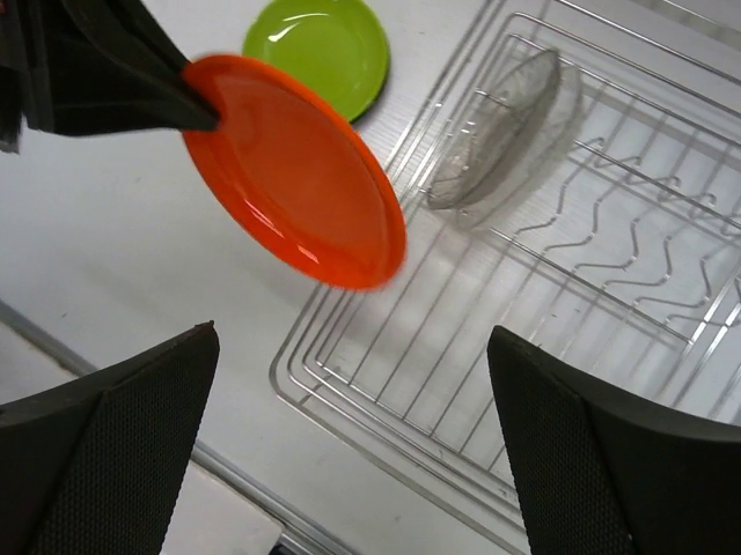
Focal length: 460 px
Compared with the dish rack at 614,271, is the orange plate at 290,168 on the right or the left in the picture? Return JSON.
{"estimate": "left"}
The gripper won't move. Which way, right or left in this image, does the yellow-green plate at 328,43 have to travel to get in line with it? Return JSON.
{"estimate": "right"}
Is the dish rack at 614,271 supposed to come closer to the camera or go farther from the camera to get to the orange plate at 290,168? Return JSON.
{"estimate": "closer"}
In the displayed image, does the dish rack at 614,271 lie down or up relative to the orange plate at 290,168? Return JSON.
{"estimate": "down"}
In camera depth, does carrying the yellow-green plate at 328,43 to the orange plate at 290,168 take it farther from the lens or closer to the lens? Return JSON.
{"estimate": "closer"}
